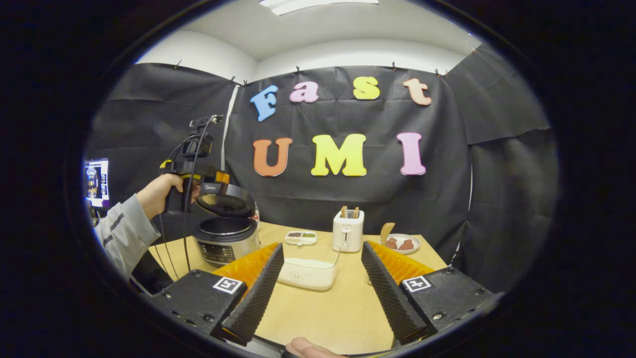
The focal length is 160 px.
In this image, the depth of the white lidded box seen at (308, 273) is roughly 0.400 metres.
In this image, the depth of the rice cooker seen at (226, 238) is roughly 0.391 metres.
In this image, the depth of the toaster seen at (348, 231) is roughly 0.621 metres.
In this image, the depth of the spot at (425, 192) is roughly 0.824 metres.
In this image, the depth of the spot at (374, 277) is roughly 0.099 metres.
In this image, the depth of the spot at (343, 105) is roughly 1.024 metres.
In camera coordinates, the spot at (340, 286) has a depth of 0.386 metres.
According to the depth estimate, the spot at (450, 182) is 0.767 metres from the camera.
